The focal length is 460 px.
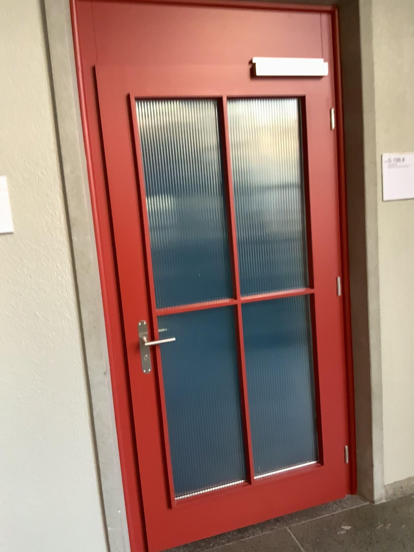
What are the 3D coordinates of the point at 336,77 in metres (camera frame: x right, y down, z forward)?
(0.59, -0.90, 2.13)

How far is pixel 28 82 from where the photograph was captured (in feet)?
5.47

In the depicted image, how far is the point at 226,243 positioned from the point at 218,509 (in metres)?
1.24

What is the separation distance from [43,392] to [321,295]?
1304mm

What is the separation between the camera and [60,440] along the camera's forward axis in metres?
1.85

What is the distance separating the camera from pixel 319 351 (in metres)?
2.24

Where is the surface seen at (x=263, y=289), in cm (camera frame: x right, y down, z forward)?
(26, 7, 218)

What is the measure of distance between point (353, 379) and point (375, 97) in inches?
52.9

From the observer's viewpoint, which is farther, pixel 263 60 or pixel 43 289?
pixel 263 60

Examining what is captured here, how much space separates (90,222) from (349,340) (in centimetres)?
136

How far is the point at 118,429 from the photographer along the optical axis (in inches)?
78.7

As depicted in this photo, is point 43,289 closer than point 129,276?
Yes

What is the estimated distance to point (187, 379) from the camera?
207cm

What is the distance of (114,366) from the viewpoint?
1965 millimetres

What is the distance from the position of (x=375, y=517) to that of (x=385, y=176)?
1.63 metres

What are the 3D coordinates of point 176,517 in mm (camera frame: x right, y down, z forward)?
(-141, 1108, 2113)

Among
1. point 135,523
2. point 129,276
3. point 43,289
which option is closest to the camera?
point 43,289

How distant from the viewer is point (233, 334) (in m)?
2.12

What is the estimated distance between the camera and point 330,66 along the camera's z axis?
6.94 ft

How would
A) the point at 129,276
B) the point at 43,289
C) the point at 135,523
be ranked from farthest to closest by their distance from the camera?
the point at 135,523 > the point at 129,276 > the point at 43,289

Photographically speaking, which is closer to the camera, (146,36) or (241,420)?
(146,36)

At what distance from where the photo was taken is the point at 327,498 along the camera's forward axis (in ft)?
7.73

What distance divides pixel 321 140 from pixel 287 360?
1.03m
